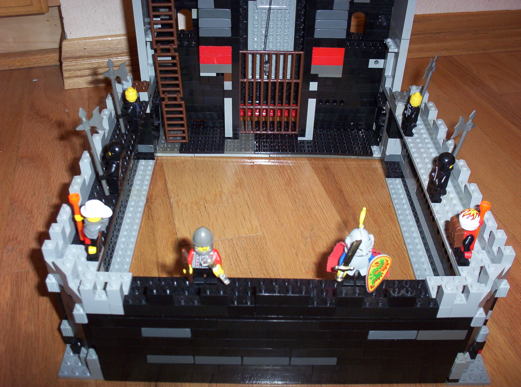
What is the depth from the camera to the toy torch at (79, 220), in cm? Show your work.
Opposite edges: (73, 192), (86, 244)
Real size parallel to the image plane ≈ 3.6 cm
Apparent size = √((86 - 73)² + (244 - 192)²) = 54 px
Focal length ≈ 540 px
Distance from the camera = focal length × real size / apparent size = 540 × 3.6 / 54 = 36.0 cm
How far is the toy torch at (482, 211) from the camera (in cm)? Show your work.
Opposite edges: (490, 203), (476, 234)
Real size parallel to the image plane ≈ 2.3 cm
Apparent size = √((490 - 476)² + (234 - 203)²) = 34 px
Distance from the camera = focal length × real size / apparent size = 540 × 2.3 / 34 = 36.5 cm
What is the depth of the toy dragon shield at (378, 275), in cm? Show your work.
Opposite edges: (387, 255), (367, 291)
Real size parallel to the image plane ≈ 2.5 cm
Apparent size = √((387 - 367)² + (291 - 255)²) = 41 px
Distance from the camera = focal length × real size / apparent size = 540 × 2.5 / 41 = 32.9 cm
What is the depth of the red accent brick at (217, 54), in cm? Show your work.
Opposite edges: (199, 55), (231, 55)
Real size parallel to the image plane ≈ 3.2 cm
Apparent size = 231 - 199 = 32 px
Distance from the camera = focal length × real size / apparent size = 540 × 3.2 / 32 = 54.0 cm
